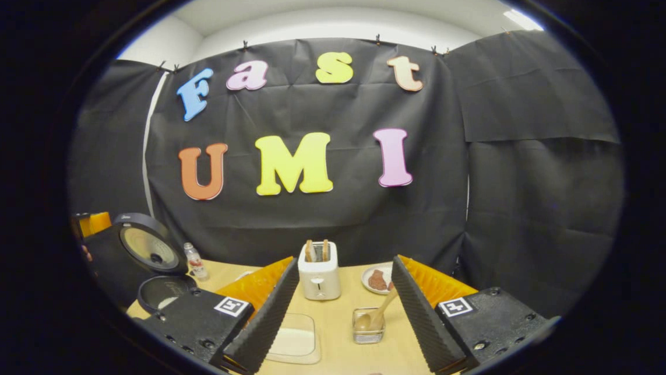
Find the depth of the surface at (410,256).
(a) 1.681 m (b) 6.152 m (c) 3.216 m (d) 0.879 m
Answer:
(d) 0.879 m
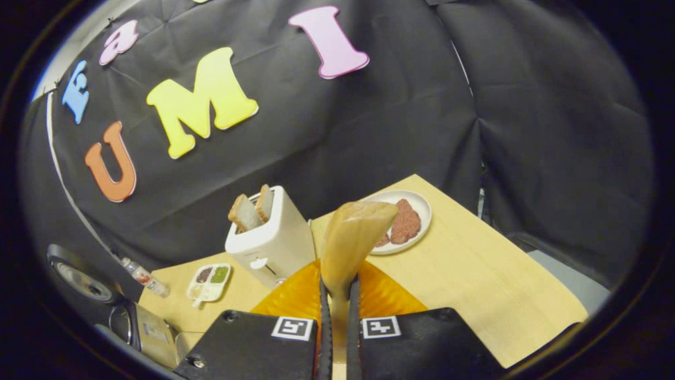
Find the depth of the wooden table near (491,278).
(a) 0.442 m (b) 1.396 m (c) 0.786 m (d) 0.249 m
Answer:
(d) 0.249 m
